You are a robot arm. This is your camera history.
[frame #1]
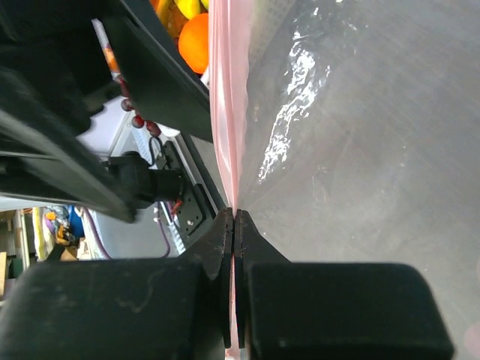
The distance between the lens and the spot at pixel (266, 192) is forty-three centimetres.
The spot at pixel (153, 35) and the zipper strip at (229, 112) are five centimetres apart.
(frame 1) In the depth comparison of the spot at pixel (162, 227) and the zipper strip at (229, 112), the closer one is the zipper strip at (229, 112).
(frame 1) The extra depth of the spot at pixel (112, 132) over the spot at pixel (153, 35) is sixty-six centimetres.
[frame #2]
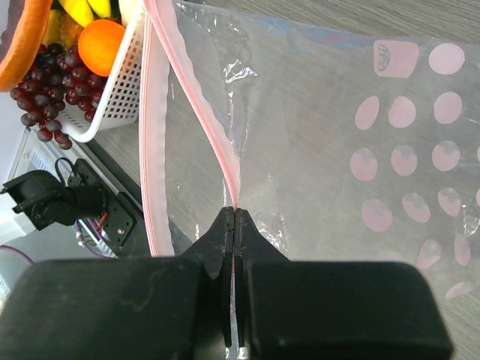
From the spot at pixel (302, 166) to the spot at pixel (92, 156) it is forty-three centimetres.
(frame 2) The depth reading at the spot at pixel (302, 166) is thirty-seven centimetres.
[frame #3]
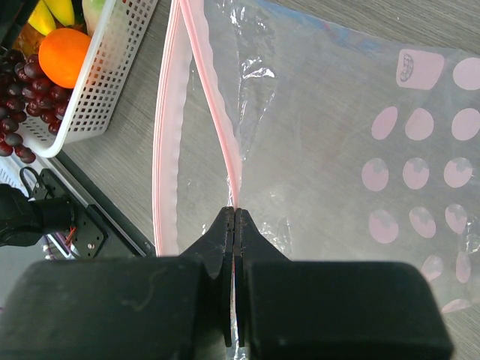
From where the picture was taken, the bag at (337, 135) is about thirty-five centimetres away.
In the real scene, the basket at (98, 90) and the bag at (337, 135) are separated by thirty-three centimetres, point to point.
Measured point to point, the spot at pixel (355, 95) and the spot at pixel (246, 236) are twenty-nine centimetres apart.
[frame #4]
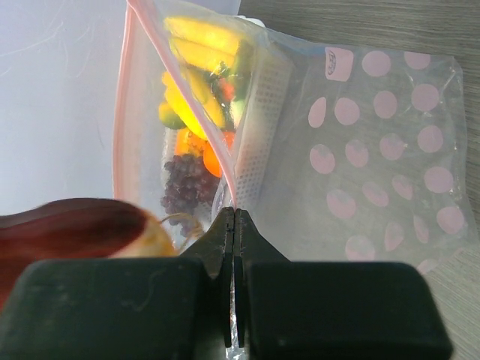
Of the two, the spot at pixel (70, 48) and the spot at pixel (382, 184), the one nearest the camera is the spot at pixel (382, 184).
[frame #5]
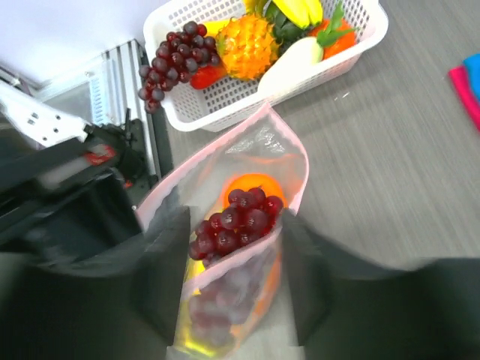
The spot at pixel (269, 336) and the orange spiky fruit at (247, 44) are forty-five centimetres apart.
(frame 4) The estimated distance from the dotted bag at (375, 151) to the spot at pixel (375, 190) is five centimetres.
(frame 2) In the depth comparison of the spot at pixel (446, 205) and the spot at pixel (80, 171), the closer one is the spot at pixel (446, 205).
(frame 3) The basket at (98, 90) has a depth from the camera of forty-two centimetres.
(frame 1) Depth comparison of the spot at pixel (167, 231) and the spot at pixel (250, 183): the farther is the spot at pixel (167, 231).
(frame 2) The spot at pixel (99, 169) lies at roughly fifty-seven centimetres from the camera.
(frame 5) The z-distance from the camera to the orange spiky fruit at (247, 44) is forty-six centimetres.
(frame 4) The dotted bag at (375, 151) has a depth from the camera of thirty-eight centimetres.
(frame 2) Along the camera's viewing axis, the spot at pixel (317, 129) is thirty-six centimetres out.
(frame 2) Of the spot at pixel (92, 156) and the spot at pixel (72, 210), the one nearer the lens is the spot at pixel (72, 210).
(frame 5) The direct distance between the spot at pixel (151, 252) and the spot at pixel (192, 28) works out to forty-seven centimetres.
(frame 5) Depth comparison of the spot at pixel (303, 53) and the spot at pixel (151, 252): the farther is the spot at pixel (303, 53).
